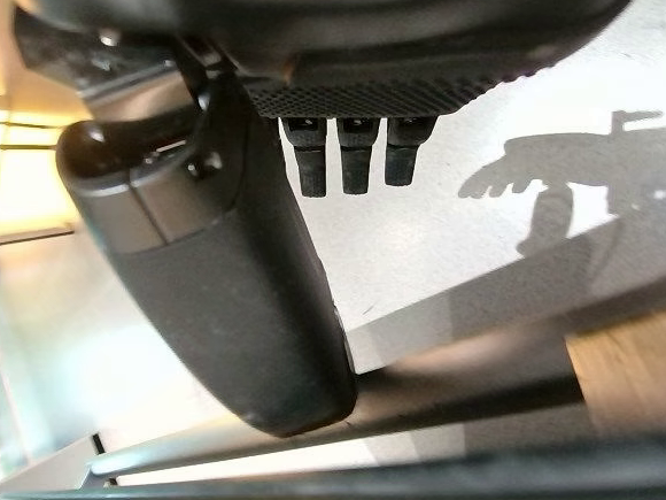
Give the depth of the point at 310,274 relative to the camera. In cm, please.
I'd estimate 7.0 cm.
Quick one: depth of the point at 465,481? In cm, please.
Roughly 16.9 cm.
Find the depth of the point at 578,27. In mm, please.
That's 65 mm.
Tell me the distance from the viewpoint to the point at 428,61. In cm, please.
I'd say 6.9 cm.
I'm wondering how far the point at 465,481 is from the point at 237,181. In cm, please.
It comes to 18.8 cm.
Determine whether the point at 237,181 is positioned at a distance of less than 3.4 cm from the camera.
no
